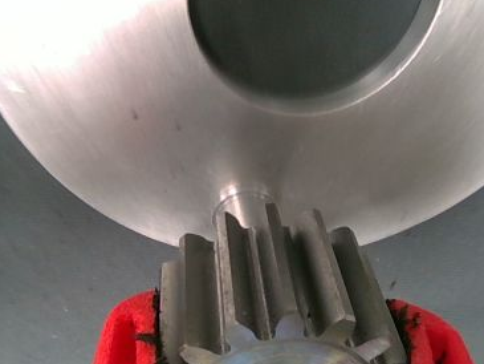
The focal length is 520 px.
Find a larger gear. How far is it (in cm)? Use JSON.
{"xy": [281, 342], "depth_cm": 7.8}
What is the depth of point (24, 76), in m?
0.104
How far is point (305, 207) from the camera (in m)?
0.132
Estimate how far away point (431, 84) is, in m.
0.116
